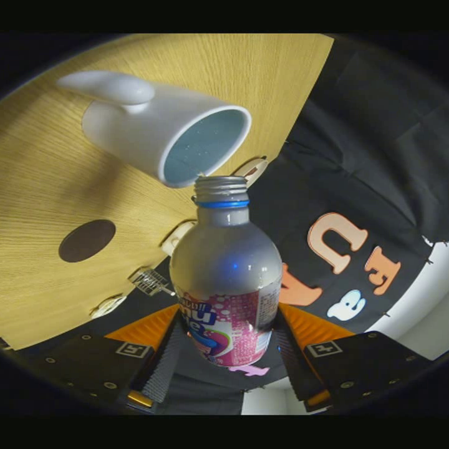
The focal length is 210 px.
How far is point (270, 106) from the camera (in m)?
0.386
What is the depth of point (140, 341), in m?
0.078
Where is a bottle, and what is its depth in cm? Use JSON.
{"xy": [226, 269], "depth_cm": 9.2}
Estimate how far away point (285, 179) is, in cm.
96.9
